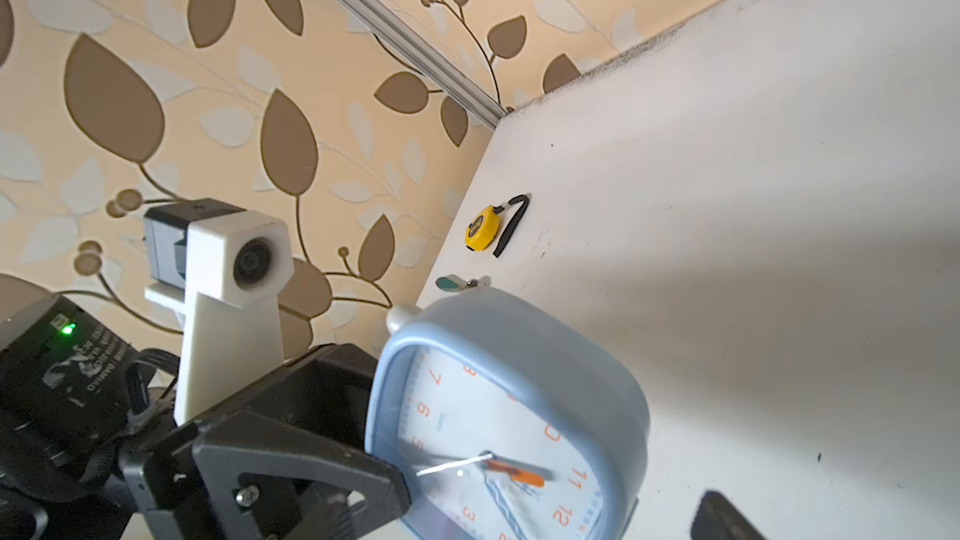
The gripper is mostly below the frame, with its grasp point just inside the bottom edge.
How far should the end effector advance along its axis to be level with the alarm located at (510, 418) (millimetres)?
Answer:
43
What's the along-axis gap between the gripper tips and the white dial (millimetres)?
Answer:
37
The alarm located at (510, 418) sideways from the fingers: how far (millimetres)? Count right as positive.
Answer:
-2
